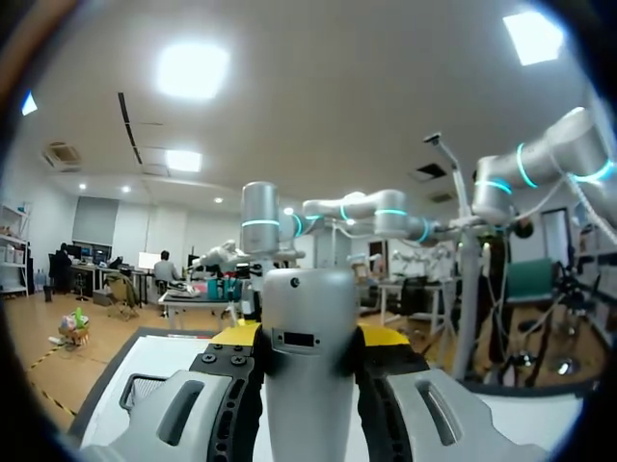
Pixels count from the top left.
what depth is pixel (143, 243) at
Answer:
Roughly 350 centimeters.
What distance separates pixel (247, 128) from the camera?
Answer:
Roughly 214 centimeters.
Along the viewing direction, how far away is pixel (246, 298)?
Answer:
Roughly 48 centimeters.
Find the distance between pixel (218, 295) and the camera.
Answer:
Roughly 145 centimeters.
